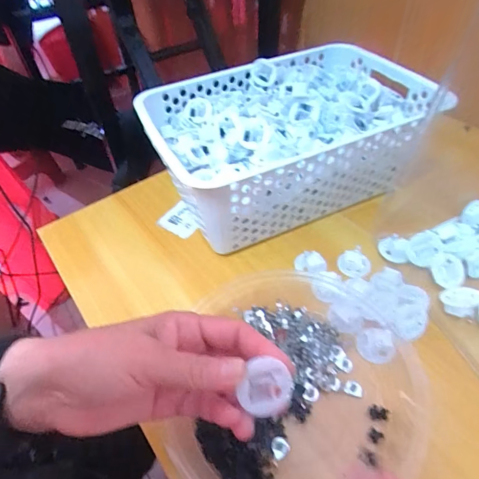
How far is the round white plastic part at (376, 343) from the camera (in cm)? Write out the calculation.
Opposite edges: (356, 345), (395, 345)
Physical size ≈ 3.4 cm
Size in the image = 395 - 356 = 39 px
Focal length ≈ 360 px
Distance = focal length × physical size / size in the image = 360 × 3.4 / 39 = 31.4 cm
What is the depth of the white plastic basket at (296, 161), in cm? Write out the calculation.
Opposite edges: (184, 202), (456, 94)
Physical size ≈ 35.7 cm
Size in the image = √((456 - 184)² + (202 - 94)²) = 293 px
Distance = focal length × physical size / size in the image = 360 × 35.7 / 293 = 43.9 cm
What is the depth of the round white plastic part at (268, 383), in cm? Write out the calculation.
Opposite edges: (264, 356), (264, 418)
Physical size ≈ 3.7 cm
Size in the image = 418 - 356 = 62 px
Distance = focal length × physical size / size in the image = 360 × 3.7 / 62 = 21.5 cm
